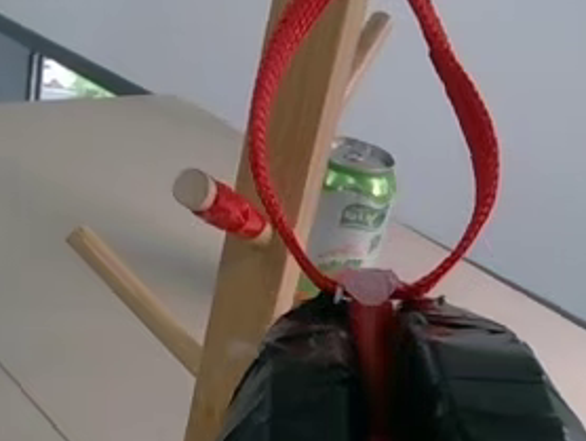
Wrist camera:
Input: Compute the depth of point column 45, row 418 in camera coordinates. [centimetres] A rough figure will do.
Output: Approximately 41 cm.
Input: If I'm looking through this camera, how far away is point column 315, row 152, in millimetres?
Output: 219 mm or so.
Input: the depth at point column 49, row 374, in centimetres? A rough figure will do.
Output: Around 44 cm.
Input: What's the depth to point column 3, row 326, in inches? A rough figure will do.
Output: Estimated at 19 in.
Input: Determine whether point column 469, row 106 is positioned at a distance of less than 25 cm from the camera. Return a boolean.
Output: true
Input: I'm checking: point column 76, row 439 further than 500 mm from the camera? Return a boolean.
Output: false
